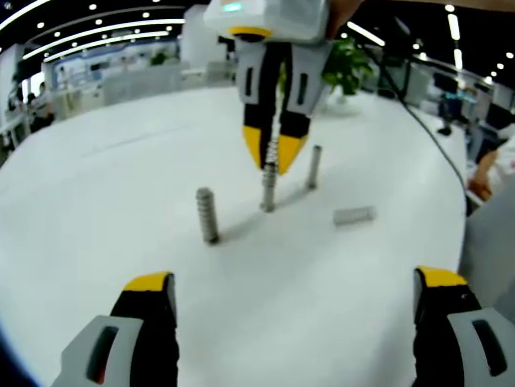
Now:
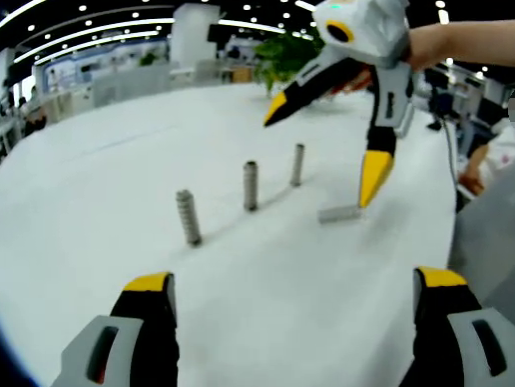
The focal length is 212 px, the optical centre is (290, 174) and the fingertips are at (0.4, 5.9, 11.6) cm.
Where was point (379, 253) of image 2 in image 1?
[391, 256]
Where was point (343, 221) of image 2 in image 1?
[357, 224]
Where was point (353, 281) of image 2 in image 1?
[367, 282]
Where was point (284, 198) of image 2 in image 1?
[300, 200]
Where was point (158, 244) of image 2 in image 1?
[172, 243]
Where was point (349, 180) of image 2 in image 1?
[364, 183]
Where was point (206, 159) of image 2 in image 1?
[221, 159]
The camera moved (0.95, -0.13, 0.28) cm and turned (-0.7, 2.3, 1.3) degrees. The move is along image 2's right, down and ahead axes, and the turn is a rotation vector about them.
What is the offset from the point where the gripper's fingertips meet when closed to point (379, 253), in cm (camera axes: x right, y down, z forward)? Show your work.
In image 1: (391, 256)
Lens distortion: too large to triangulate
Depth: about 19.4 cm
Right of the camera: about 9.1 cm
Down from the camera: about 8.1 cm
Offset = (right, down, depth) - fingertips = (9.1, 8.1, 19.4) - (0.4, 5.9, 11.6) = (8.7, 2.2, 7.8) cm
Would the fingertips close on that exact spot? no
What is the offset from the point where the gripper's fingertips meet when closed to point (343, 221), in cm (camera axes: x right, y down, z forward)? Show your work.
In image 1: (357, 224)
Lens distortion: small
Without the rotation = (357, 224) rotated by (0.7, -2.3, -1.3) degrees = (349, 219)
Shift in x = 349 - 343 = 6 px, too small to triangulate
Depth: about 23.3 cm
Right of the camera: about 5.9 cm
Down from the camera: about 5.3 cm
Offset = (right, down, depth) - fingertips = (5.9, 5.3, 23.3) - (0.4, 5.9, 11.6) = (5.5, -0.6, 11.7) cm
Would the fingertips close on that exact spot? no
